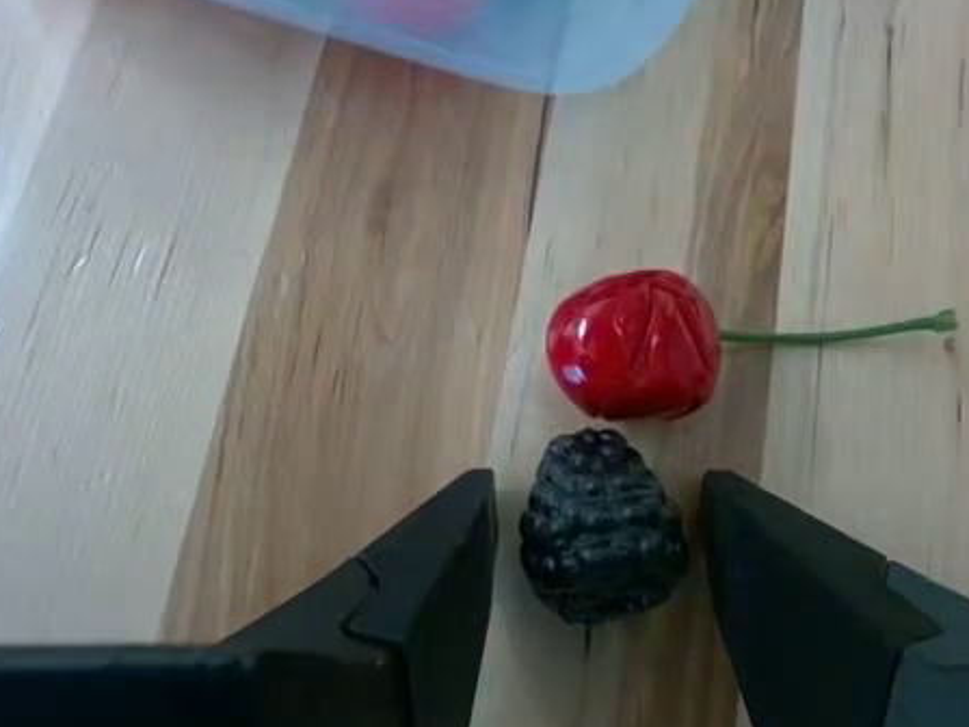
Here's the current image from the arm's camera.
- If the robot turns its camera a little to the right, does the red cherry at 634,345 move toward the middle of the view?
- yes
- Would the black berry have a bigger row number than the red cherry at 634,345 in an image array where row 0 is the top?
- yes
